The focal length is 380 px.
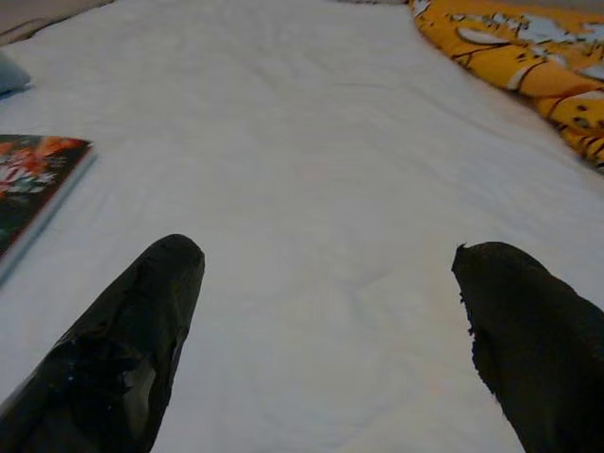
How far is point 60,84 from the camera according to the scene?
56.1 cm

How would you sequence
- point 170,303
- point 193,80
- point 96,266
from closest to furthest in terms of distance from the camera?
point 170,303 < point 96,266 < point 193,80

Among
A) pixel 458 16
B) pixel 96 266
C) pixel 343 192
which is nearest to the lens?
pixel 96 266

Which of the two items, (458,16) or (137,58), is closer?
(137,58)

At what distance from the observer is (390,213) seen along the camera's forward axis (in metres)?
0.409

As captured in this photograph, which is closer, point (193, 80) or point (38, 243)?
point (38, 243)

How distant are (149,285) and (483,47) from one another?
2.650ft

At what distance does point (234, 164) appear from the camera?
453 mm

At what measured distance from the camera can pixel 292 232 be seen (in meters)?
0.379

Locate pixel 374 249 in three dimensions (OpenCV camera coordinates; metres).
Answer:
(0.070, 0.025, 0.370)

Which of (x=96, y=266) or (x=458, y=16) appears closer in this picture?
(x=96, y=266)

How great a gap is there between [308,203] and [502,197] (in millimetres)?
228

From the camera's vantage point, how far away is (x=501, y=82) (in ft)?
2.158

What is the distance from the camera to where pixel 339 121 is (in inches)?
21.62

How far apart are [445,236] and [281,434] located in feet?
0.809

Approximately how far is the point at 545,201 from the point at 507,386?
440 millimetres

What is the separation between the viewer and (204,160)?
45.2 centimetres

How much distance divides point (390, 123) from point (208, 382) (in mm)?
431

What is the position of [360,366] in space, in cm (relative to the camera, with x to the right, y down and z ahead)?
(4.4, 10.7, 28.5)

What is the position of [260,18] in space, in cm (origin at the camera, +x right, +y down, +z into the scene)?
(-9.4, -46.9, 87.1)

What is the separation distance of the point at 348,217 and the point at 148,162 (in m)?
0.238

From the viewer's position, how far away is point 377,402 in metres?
0.268

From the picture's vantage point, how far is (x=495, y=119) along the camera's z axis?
0.588 metres
